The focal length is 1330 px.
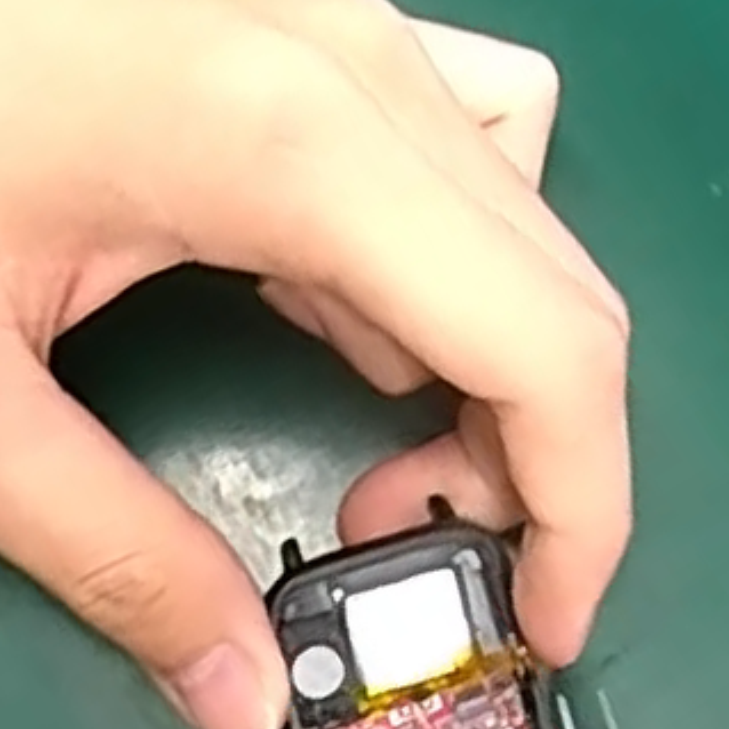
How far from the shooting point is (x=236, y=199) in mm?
160

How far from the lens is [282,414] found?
239 mm

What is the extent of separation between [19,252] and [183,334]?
0.060 metres

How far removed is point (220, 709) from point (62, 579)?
0.028m

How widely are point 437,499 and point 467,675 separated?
26 mm

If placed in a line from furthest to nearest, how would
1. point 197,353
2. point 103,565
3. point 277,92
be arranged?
point 197,353
point 103,565
point 277,92

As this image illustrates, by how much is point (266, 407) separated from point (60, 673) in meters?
0.056

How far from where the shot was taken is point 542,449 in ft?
0.557

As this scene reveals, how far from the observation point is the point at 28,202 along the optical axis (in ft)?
0.558

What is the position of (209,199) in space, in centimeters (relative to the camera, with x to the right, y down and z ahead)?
(-1.9, -2.0, 16.1)

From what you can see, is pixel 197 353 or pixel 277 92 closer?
pixel 277 92

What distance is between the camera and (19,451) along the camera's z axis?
0.175 metres

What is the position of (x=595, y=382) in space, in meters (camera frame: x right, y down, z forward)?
(0.029, 0.002, 0.167)

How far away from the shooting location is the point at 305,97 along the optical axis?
0.518 ft

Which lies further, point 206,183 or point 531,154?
point 531,154

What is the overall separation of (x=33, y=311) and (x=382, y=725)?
77mm

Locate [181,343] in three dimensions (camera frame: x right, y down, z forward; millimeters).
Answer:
(-31, -4, 232)

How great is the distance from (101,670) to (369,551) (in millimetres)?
46

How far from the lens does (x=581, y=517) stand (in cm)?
17.6

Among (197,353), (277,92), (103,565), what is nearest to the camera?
(277,92)

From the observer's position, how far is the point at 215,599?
0.183 meters

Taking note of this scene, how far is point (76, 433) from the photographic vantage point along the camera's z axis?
0.179m

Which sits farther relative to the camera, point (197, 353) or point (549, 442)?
point (197, 353)
